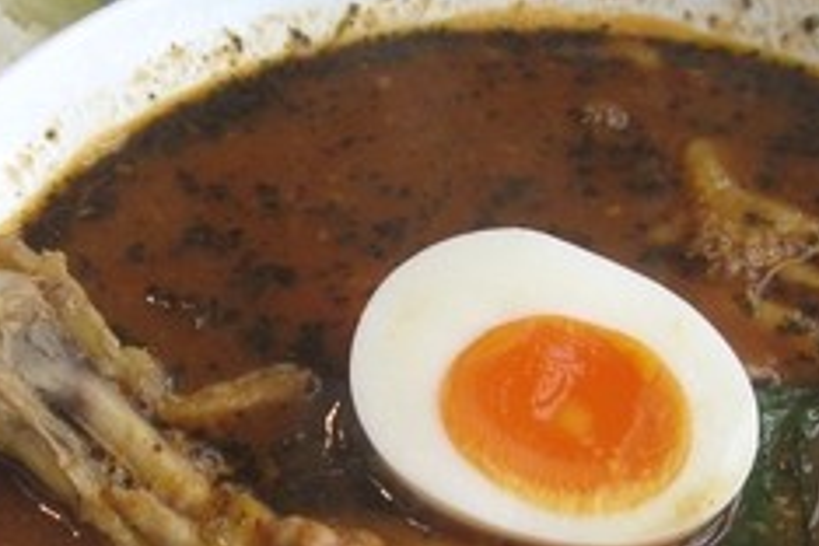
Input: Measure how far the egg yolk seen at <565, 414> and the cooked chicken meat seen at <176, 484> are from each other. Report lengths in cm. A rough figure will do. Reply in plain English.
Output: A straight line from the egg yolk seen at <565, 414> to the cooked chicken meat seen at <176, 484> would be 5 centimeters long.
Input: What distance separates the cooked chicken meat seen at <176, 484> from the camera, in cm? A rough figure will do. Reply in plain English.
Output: The distance from the camera to the cooked chicken meat seen at <176, 484> is 36 centimeters.
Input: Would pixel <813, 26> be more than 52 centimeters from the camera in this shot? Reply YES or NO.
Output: NO.
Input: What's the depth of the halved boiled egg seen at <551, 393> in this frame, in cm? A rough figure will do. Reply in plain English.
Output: The distance between the lens and the halved boiled egg seen at <551, 393> is 37 centimeters.
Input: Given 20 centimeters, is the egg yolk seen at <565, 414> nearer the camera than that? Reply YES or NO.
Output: NO.
